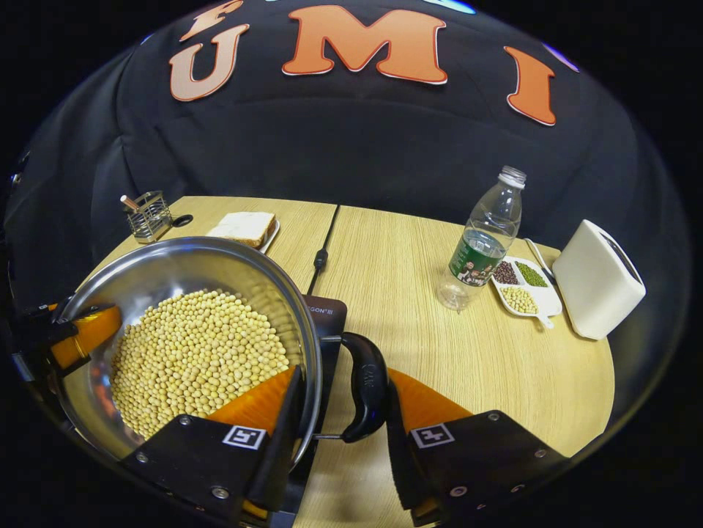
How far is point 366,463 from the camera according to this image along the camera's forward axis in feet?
0.496

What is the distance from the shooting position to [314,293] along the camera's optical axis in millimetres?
341

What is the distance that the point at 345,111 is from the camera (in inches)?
17.97

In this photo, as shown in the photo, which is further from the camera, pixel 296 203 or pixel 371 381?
pixel 296 203

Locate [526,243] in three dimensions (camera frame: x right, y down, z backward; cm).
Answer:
(47.4, -7.5, -52.7)

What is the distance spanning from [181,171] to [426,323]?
0.761 m

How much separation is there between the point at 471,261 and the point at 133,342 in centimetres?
41.2

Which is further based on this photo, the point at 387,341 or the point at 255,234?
the point at 255,234

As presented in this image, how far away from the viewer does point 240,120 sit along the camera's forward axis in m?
0.448

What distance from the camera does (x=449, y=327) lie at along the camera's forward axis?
30.5 centimetres

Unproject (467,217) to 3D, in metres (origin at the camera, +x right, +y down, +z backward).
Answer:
(0.325, -0.153, -0.610)

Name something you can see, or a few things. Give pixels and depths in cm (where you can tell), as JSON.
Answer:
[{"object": "clear plastic bottle", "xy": [484, 238]}, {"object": "pale wood-grain table", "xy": [422, 345], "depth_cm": 27.9}, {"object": "cooktop", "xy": [324, 317]}, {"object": "boxy white toaster", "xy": [597, 282]}]

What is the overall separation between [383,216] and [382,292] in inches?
10.77

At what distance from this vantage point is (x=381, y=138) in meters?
0.502

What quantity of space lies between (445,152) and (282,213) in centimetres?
42.8

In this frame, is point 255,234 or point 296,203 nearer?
point 255,234

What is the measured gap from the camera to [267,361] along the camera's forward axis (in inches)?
6.90

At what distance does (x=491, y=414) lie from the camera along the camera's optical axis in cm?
6.4
